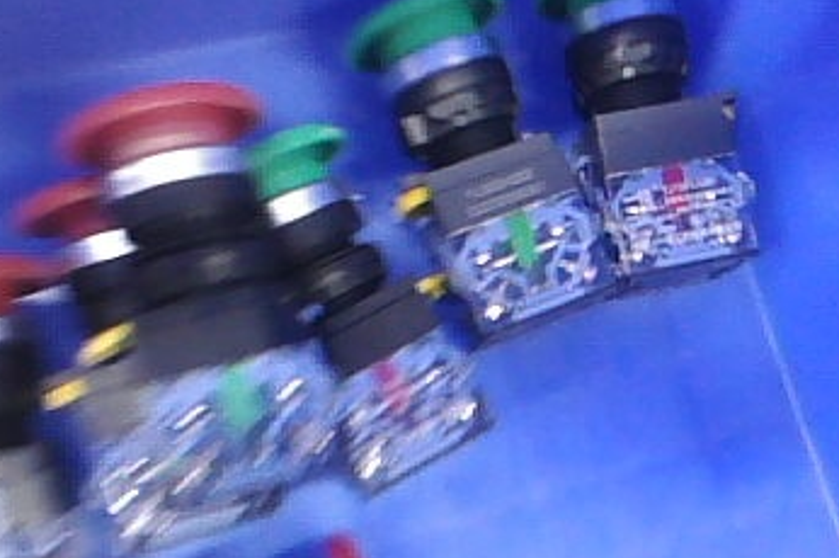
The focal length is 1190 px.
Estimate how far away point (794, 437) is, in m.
0.30
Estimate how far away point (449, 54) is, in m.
0.26
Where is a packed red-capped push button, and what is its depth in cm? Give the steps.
Location: (190, 115)
Endpoints: (62, 142), (259, 100)
Size in the image = √((259 − 62)² + (142 − 100)²) = 201 px
Actual size ≈ 3.6 cm
Depth = focal length × actual size / size in the image = 1190 × 3.6 / 201 = 21.3 cm
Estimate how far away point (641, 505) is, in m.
0.29
